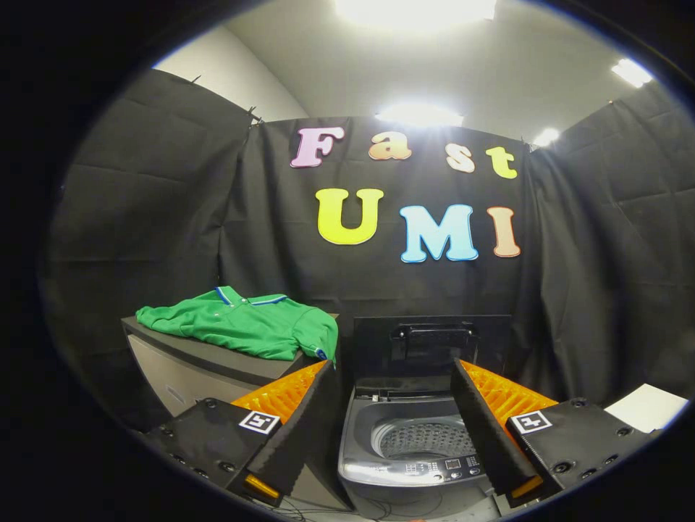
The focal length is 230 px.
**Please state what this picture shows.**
The picture shows a two-fingered gripper in front of an open top-loading washing machine, with a green polo shirt lying on a cabinet to the left.

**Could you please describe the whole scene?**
The scene is an indoor area enclosed by black curtains, with colourful letters spelling "Fast UMI" on the back curtain and bright lights on the ceiling. A green polo shirt rests on a cabinet at the left, beside a washing machine whose lid is open. Two gripper fingers with orange parts extend into view from the lower left and lower right.

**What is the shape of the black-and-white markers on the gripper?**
The markers are square.

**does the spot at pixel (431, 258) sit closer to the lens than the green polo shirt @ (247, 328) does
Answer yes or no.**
No.

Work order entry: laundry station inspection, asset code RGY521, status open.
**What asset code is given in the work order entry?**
RGY521

